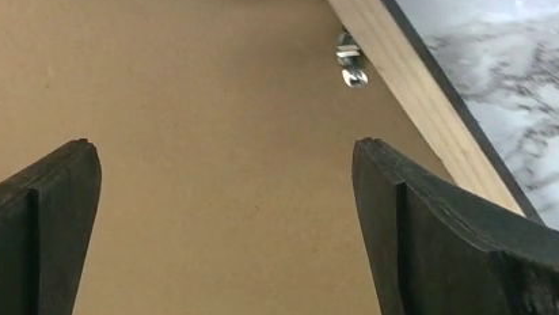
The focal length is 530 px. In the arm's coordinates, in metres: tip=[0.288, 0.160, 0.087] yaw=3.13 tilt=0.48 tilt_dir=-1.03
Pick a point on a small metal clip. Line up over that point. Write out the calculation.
Small metal clip: at (348, 50)
Where the gripper would land: (273, 61)
Offset right in the picture ≈ 0.027 m
Offset up in the picture ≈ 0.007 m
Picture right, in the arm's axes = (cos(yaw), sin(yaw)) = (cos(3.13), sin(3.13)) = (-1.000, 0.012)
Picture up, in the arm's axes = (-sin(yaw), cos(yaw)) = (-0.012, -1.000)
Move = offset right × picture right + offset up × picture up = 0.027 × (-1.000, 0.012) + 0.007 × (-0.012, -1.000) = (-0.027, -0.007) m
New position = tip + move = (0.288, 0.160) + (-0.027, -0.007) = (0.261, 0.153) m
Distance to move = √((-0.027)² + (-0.007)²) = 0.028 m
Lined up before the move (within 0.02 m)? 0.028 ≥ 0.02, so no
